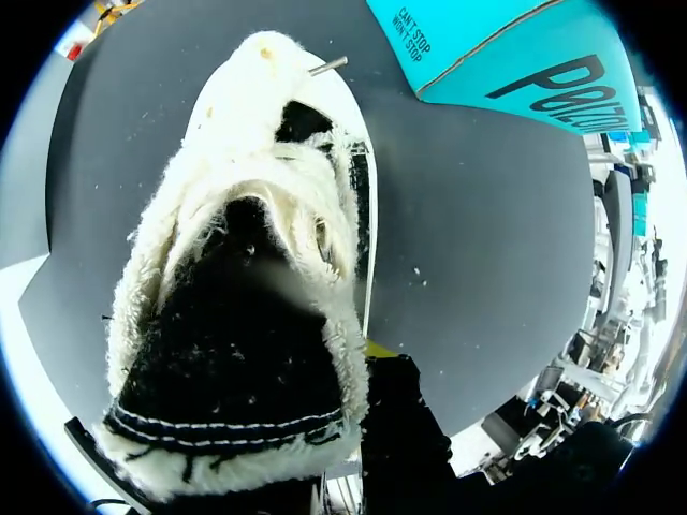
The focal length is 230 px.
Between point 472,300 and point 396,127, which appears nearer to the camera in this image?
point 396,127

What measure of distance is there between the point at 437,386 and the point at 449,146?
20.6 cm

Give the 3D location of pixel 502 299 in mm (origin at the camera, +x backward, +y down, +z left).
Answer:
(-175, 43, -150)

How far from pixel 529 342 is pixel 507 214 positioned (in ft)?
0.610

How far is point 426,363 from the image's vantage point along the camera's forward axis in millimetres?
165

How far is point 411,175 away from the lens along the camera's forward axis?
13.8 cm

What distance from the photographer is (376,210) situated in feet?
0.443

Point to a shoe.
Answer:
[236,333]

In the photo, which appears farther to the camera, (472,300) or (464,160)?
(472,300)

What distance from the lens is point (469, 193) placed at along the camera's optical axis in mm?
149

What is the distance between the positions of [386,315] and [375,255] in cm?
4.3

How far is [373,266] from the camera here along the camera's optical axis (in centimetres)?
14.1

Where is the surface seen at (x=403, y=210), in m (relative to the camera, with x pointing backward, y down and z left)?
(-0.140, -0.028, -0.037)

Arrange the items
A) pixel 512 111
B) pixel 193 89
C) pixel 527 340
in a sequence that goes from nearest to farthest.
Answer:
1. pixel 193 89
2. pixel 512 111
3. pixel 527 340

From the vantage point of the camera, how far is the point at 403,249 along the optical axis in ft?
0.472

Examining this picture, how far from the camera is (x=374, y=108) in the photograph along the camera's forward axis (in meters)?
0.125

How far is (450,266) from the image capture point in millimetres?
155

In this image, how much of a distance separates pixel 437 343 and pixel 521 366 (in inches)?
7.54
